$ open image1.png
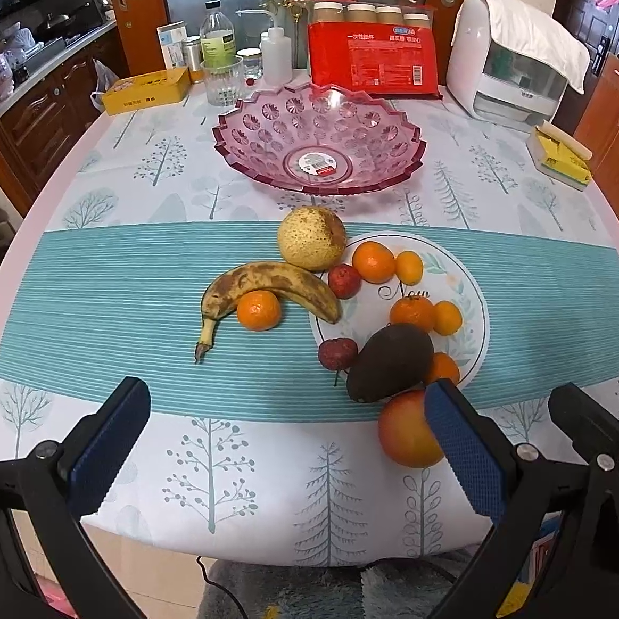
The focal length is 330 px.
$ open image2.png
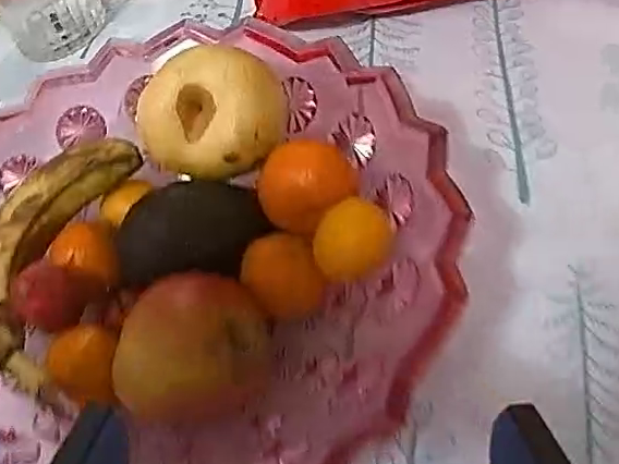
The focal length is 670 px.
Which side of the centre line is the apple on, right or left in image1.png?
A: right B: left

A: right

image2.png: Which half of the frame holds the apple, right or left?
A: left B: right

A: left

